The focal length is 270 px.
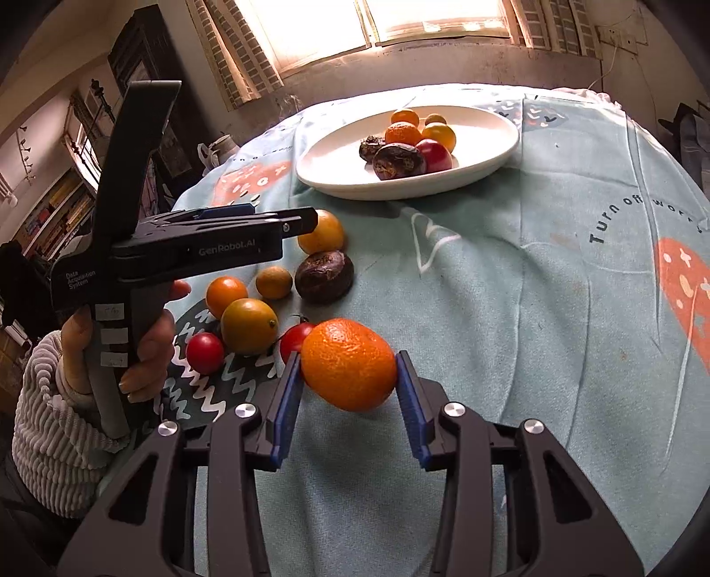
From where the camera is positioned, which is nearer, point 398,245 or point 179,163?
point 398,245

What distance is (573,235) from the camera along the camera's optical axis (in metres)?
0.14

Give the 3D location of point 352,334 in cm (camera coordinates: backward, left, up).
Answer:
(-11.0, 0.0, -1.8)

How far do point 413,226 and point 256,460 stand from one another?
0.18m

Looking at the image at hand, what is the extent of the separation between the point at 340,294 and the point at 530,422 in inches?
5.52

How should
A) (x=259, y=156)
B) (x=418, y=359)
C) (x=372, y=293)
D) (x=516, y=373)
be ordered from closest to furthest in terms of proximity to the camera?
(x=516, y=373) → (x=418, y=359) → (x=372, y=293) → (x=259, y=156)

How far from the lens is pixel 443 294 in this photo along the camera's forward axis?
157 millimetres

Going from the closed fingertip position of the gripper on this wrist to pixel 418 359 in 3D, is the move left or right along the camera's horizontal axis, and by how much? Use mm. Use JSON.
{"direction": "right", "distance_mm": 35}

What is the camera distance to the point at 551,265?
133mm

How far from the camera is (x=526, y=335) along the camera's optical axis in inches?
4.83

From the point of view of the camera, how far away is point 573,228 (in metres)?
0.15

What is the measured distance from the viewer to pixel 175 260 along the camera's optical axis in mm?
99

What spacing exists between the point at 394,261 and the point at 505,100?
345 mm

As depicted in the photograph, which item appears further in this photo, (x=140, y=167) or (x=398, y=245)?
(x=398, y=245)

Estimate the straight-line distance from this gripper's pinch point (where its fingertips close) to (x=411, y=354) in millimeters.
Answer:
34

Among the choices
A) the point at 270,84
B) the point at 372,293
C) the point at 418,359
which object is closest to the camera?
the point at 418,359

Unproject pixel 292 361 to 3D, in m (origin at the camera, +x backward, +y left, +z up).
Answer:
(-0.107, 0.024, -0.029)

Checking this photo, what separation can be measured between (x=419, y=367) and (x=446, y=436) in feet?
0.22

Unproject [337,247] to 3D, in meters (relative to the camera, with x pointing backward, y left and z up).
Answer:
(-0.208, 0.011, 0.033)

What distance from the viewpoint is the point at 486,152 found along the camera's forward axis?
9.29 inches

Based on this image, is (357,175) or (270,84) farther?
(270,84)

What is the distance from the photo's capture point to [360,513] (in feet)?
0.31

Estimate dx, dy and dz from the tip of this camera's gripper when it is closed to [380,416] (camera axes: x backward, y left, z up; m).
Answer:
(0.004, -0.014, -0.027)

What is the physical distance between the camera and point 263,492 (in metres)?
0.11

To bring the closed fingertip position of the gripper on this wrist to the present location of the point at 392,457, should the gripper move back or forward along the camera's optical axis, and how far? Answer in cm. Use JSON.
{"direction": "back", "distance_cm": 2.0}

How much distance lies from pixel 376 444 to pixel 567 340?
112mm

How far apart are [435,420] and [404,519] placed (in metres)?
0.06
